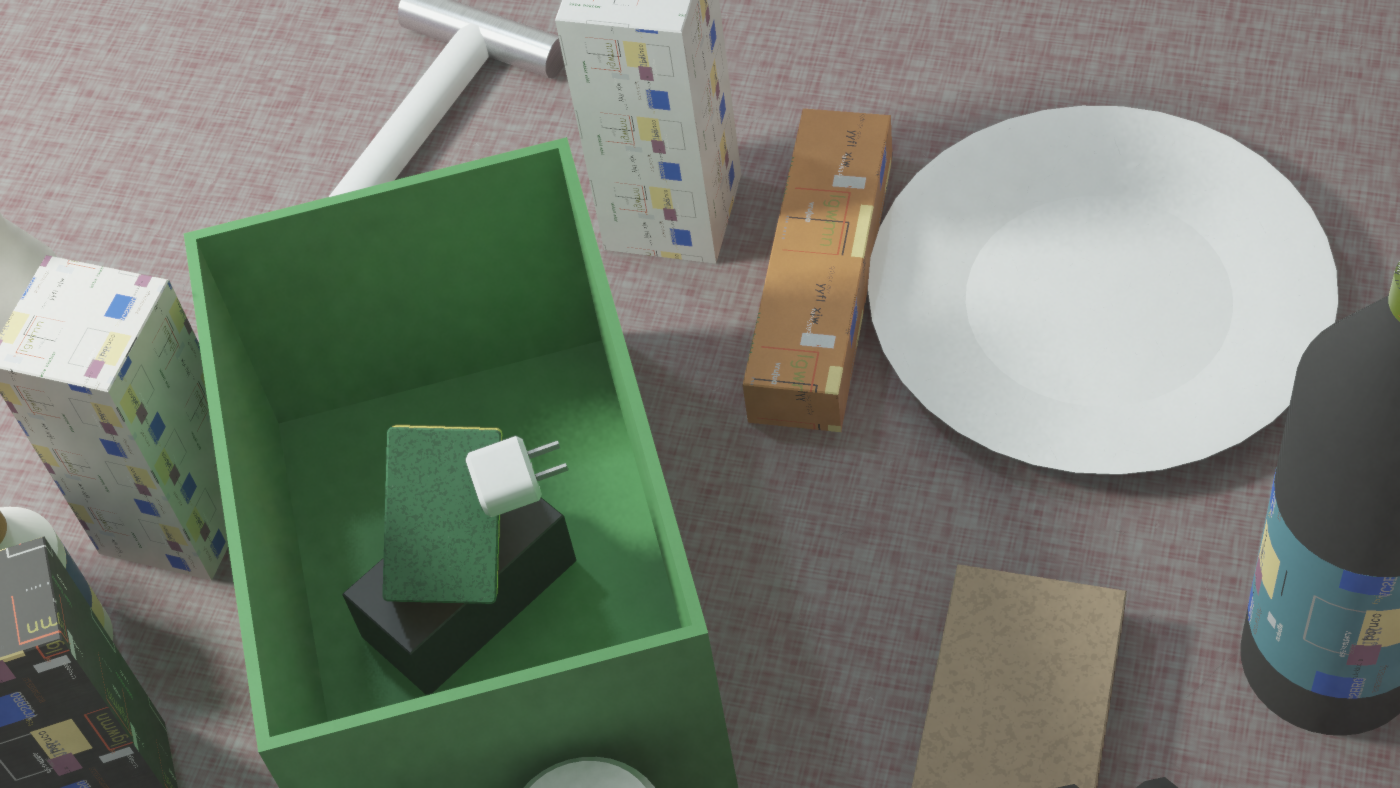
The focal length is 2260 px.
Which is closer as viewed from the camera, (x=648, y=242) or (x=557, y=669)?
(x=557, y=669)

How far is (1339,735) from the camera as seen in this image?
1.107 meters

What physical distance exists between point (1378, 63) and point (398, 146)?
23.23 inches

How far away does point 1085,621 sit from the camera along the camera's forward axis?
1127mm

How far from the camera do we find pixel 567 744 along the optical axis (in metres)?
1.031

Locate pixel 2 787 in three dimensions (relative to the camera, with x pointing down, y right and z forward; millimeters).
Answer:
(186, -330, 1068)

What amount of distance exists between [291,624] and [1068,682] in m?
0.386

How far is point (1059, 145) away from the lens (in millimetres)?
1320

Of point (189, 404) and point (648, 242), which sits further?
point (648, 242)

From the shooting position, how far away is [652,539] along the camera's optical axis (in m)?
1.207

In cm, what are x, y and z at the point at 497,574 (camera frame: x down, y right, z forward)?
(9.1, -10.2, 113.2)

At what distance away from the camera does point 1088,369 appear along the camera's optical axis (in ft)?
4.070

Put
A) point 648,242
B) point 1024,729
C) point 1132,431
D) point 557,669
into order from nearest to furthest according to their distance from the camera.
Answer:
1. point 557,669
2. point 1024,729
3. point 1132,431
4. point 648,242

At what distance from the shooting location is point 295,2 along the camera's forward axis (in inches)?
57.89

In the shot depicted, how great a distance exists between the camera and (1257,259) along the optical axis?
126.5 centimetres

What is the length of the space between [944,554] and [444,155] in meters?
0.415

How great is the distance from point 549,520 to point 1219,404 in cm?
36.4

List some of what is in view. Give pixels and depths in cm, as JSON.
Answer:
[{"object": "box", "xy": [819, 271], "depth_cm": 125.5}]
